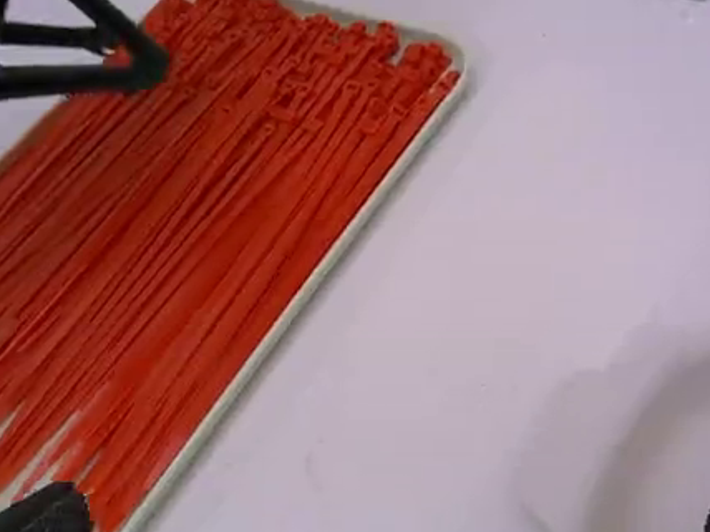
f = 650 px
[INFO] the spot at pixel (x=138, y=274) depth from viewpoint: 37cm
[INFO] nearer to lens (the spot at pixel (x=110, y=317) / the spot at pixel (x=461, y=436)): the spot at pixel (x=461, y=436)
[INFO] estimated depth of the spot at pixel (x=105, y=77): 26cm
